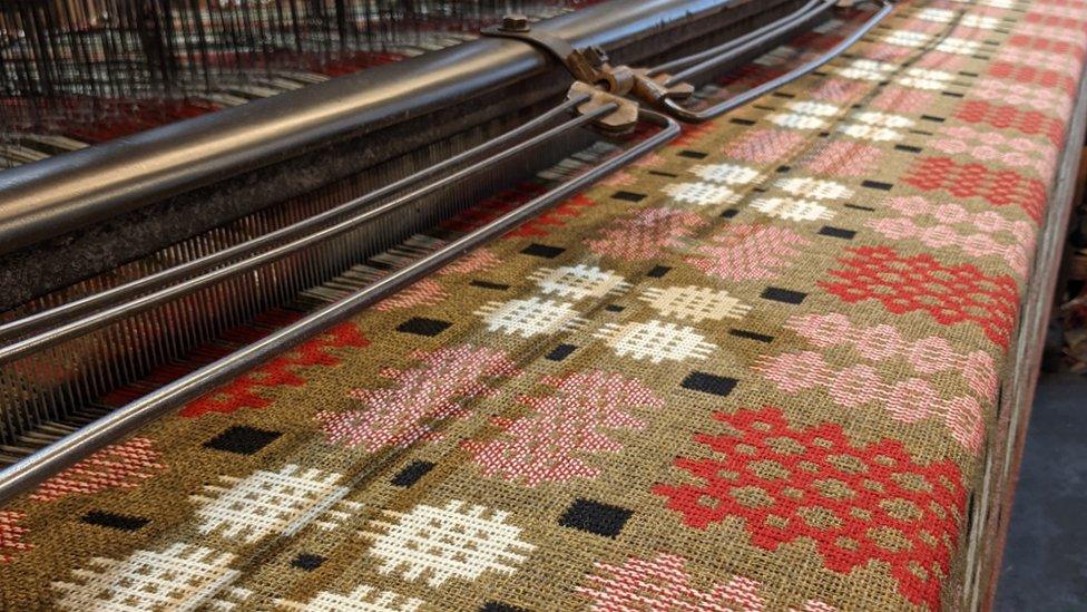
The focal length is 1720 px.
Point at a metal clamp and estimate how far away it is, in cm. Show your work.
Location: (598, 77)
Edges: (487, 28), (663, 106)
Size in pixels = sqrt((663 - 487)^2 + (106 - 28)^2) = 193 px
Physical size ≈ 17.0 cm
Depth = focal length * physical size / size in pixels = 1720 * 17.0 / 193 = 151.5 cm
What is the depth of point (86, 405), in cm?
108.4
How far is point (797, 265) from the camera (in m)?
1.358
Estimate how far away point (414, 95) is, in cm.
134.8
